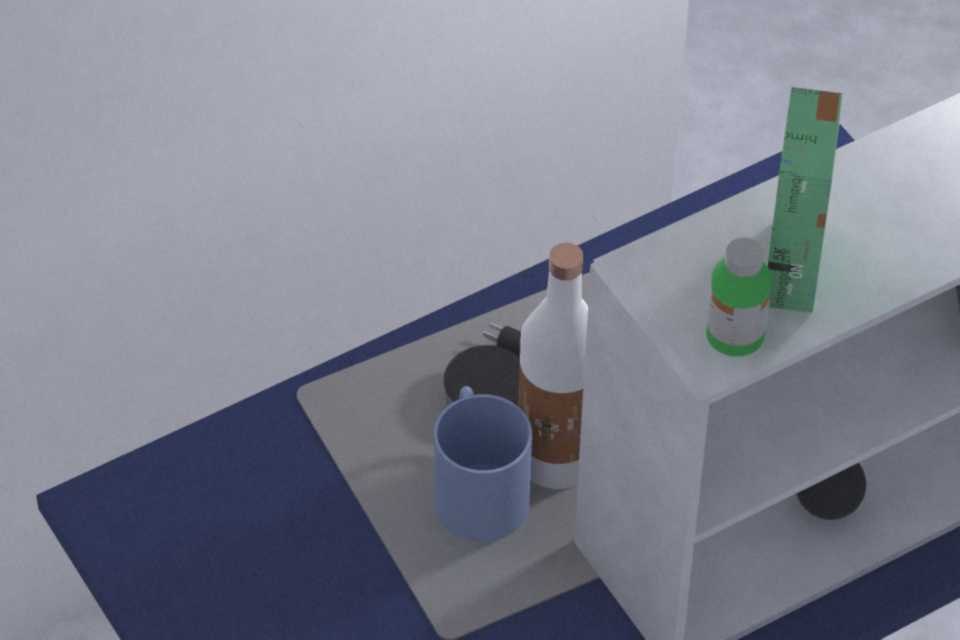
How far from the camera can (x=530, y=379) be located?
2898 mm

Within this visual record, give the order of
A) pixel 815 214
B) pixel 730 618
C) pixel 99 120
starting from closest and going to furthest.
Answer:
pixel 815 214 → pixel 730 618 → pixel 99 120

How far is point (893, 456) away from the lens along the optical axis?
9.923ft

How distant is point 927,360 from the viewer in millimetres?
2845

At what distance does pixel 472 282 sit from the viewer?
3694 millimetres

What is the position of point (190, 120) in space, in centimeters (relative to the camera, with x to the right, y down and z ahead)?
(-29.4, -20.3, 321.6)

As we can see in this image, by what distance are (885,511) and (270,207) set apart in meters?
0.789

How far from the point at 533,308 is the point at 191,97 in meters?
0.407

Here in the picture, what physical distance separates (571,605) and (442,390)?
276 mm

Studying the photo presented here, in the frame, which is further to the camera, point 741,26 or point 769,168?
point 741,26

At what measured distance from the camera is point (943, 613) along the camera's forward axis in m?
3.746

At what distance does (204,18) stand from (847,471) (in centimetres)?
77.5

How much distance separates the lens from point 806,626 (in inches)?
114.87

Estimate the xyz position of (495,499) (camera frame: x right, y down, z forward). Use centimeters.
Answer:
(1.4, 16.6, 292.0)

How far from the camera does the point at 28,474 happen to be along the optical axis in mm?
3489

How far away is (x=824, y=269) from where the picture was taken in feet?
8.697

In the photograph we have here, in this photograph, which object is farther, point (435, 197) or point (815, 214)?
point (435, 197)
